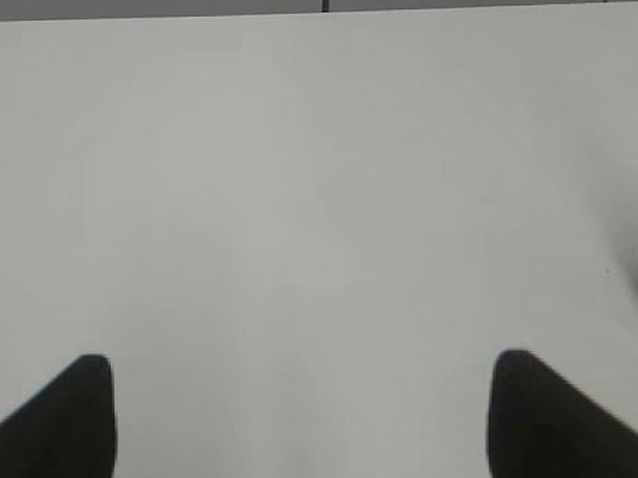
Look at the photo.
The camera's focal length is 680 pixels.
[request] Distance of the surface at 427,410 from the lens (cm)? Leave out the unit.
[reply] 38.7
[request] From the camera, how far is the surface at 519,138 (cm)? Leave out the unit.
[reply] 55.3
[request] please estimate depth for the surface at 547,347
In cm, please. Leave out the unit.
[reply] 41.9
